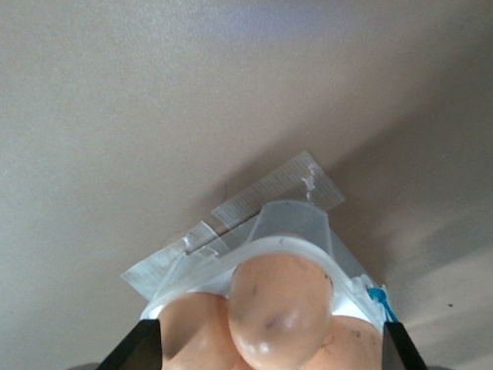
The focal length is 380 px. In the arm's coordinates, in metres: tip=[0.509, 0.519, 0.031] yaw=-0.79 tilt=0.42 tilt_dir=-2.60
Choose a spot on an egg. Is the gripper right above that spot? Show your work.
Egg: pixel (280, 311)
Going straight down, the gripper lands at: (286, 270)
Gap right in the picture ≈ 0.006 m
Gap up in the picture ≈ 0.032 m, ignoring height (the point only appears below the landing spot because of the viewpoint)
Picture right, in the arm's axes = (cos(yaw), sin(yaw)) = (cos(-0.79), sin(-0.79)) = (0.704, -0.710)
Picture up, in the arm's axes = (-sin(yaw), cos(yaw)) = (0.710, 0.704)
Move = gap right × picture right + gap up × picture up = 0.006 × (0.704, -0.710) + 0.032 × (0.710, 0.704) = (0.027, 0.018) m
New position = tip + move = (0.509, 0.519) + (0.027, 0.018) = (0.536, 0.537) m
Length of the move = √(0.027² + 0.018²) = 0.032 m
Lined up (within 0.02 m)? 0.032 ≥ 0.02, so no
